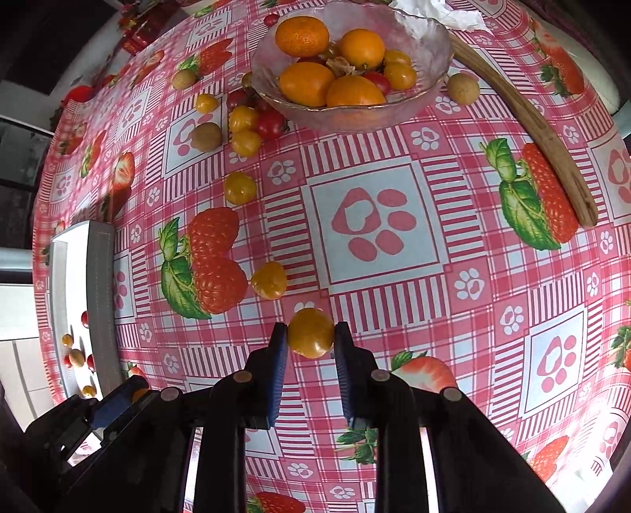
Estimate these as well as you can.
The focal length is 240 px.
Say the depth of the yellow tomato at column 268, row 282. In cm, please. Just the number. 13.3
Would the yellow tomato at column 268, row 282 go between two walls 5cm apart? yes
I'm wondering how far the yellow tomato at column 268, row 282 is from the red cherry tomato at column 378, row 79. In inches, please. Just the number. 5.7
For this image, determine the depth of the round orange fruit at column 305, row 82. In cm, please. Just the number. 11.7
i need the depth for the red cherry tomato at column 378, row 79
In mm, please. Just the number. 116
